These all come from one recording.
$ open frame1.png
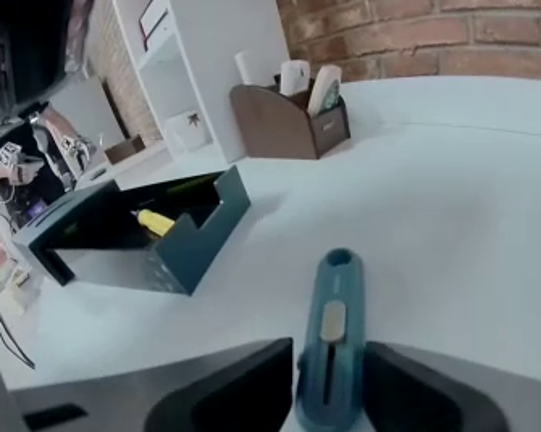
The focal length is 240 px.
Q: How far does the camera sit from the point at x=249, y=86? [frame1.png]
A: Depth: 35 cm.
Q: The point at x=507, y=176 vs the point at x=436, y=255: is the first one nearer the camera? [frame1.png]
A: No.
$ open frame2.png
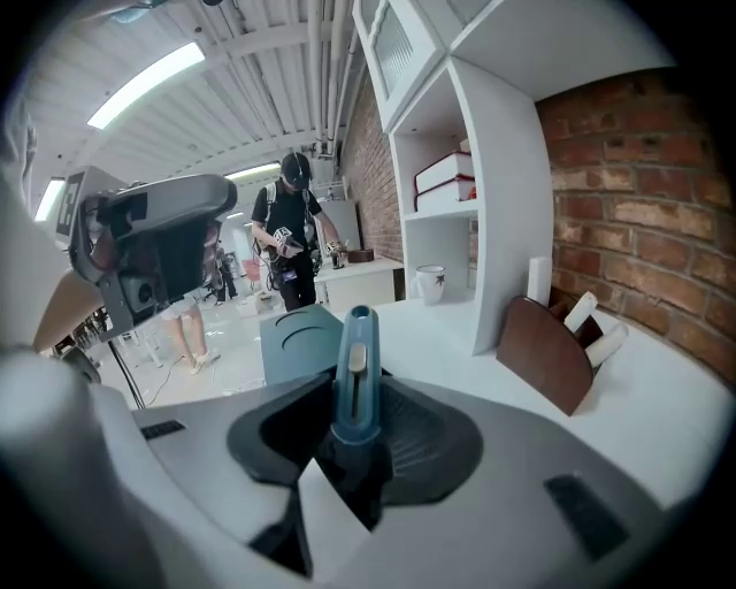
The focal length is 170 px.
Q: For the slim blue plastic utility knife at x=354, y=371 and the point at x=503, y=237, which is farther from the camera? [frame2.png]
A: The point at x=503, y=237 is further away.
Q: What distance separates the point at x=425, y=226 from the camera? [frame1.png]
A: Maybe 16 cm.
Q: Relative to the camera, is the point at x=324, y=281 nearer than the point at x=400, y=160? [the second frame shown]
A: No.
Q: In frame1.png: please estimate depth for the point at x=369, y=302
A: It's about 13 cm away.
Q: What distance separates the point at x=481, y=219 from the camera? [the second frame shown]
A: Looks like 20 cm.
